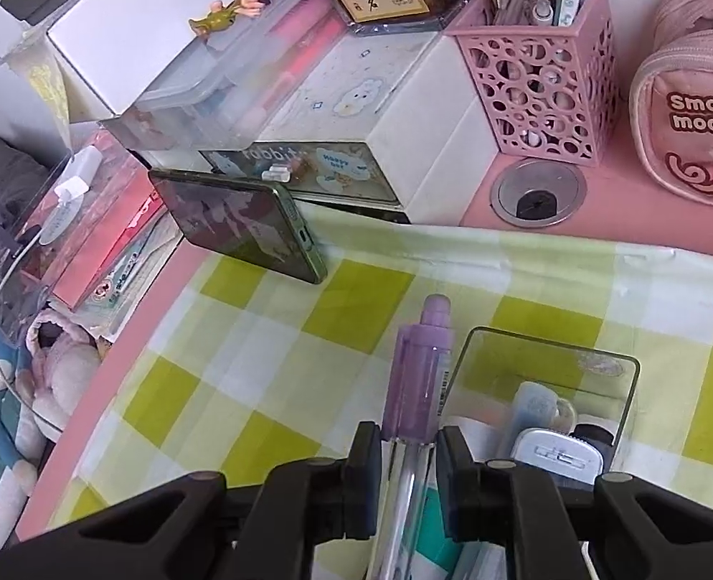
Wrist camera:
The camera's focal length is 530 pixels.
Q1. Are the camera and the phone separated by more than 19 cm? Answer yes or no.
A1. Yes.

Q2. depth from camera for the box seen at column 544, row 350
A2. 24.2 cm.

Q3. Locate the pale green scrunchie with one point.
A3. No pale green scrunchie visible.

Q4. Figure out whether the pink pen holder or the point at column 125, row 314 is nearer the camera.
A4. The pink pen holder.

